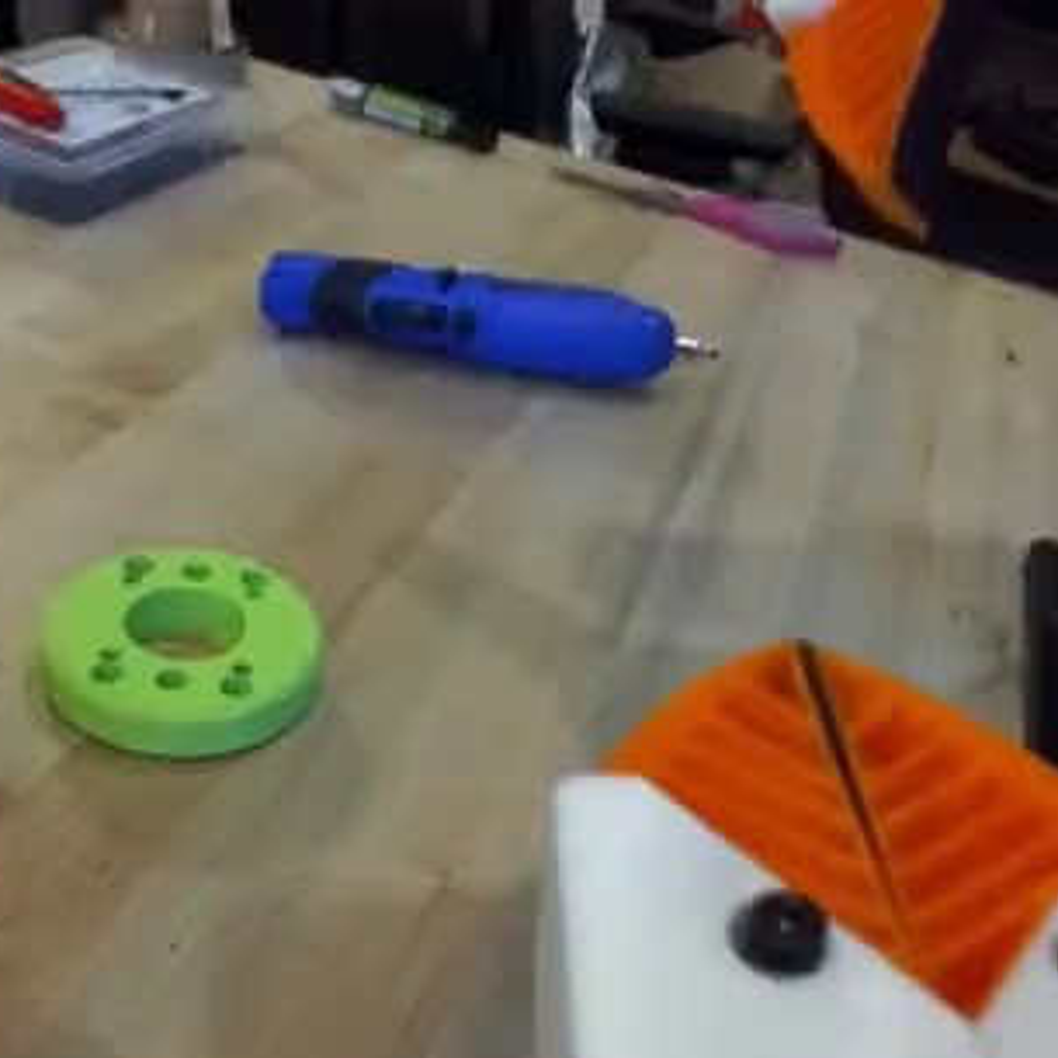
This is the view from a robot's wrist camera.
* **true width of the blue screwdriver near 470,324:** 4.5 centimetres.
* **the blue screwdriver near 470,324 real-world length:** 23.8 centimetres.
